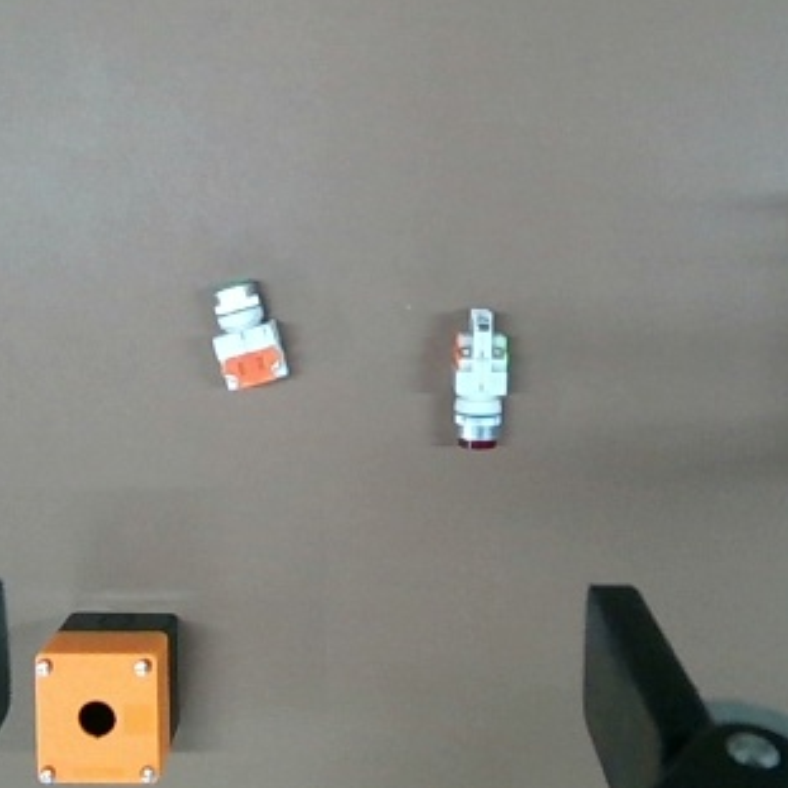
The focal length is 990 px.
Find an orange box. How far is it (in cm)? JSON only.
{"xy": [105, 675], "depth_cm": 56.5}
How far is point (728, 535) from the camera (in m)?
0.620
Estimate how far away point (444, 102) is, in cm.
61.2
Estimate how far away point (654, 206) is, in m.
0.614
